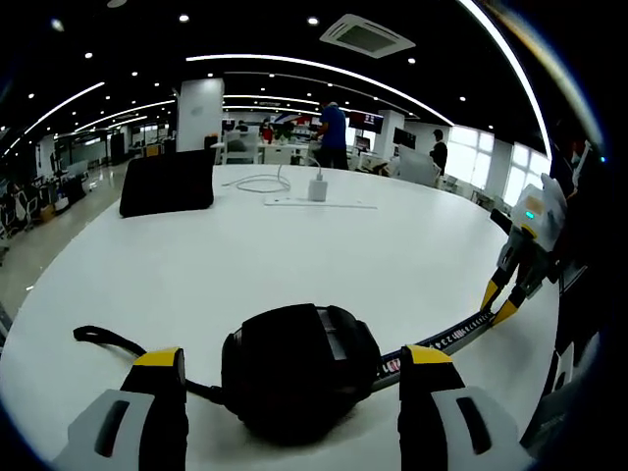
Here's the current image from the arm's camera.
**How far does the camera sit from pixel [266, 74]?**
Its depth is about 3.596m.

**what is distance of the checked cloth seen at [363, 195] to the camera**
This image doesn't seem to have a checked cloth in it.

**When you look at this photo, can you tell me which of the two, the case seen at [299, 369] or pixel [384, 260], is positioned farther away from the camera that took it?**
Pixel [384, 260], by depth.

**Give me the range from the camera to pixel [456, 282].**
Estimated at 0.266m.

